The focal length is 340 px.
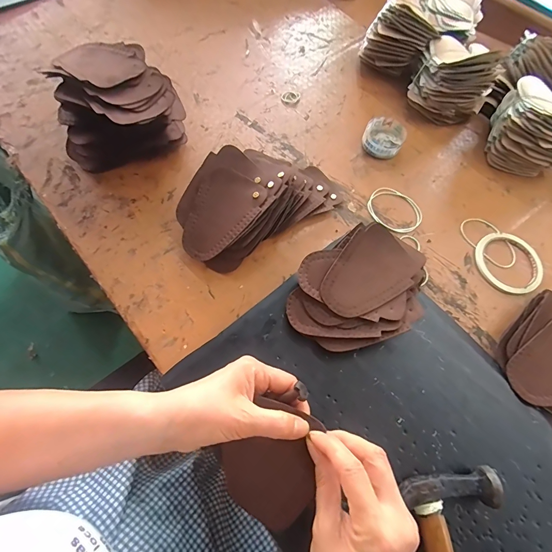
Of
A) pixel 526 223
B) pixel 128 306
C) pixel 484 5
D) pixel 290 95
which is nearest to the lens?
pixel 128 306

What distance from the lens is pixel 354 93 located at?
61.0 centimetres

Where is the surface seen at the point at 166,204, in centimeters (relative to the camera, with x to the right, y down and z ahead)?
(-15.6, -10.2, 48.4)

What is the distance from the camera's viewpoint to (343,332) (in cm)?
38.5

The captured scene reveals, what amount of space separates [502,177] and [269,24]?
1.717 feet

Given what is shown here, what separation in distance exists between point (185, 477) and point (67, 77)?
0.53 m

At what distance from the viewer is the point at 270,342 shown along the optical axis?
1.294 feet

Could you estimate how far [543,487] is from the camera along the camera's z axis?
351 mm

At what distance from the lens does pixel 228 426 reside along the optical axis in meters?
0.26

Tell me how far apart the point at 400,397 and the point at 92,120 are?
0.49 meters

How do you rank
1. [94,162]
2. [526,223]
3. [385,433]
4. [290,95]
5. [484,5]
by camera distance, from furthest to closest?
[484,5], [290,95], [526,223], [94,162], [385,433]

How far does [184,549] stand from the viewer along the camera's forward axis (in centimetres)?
37.0

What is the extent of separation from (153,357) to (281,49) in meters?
0.60

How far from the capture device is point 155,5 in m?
0.68

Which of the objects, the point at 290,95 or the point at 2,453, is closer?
the point at 2,453

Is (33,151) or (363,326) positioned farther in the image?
(33,151)

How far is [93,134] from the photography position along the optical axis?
434mm

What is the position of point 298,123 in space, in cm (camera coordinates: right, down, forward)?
(3.8, -25.6, 56.9)

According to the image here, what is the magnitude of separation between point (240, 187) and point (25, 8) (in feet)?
1.99

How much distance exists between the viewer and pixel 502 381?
1.288 ft

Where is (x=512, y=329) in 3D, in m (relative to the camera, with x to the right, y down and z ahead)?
(0.292, 0.066, 0.418)

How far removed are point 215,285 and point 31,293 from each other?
0.93 m

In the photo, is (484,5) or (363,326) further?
(484,5)
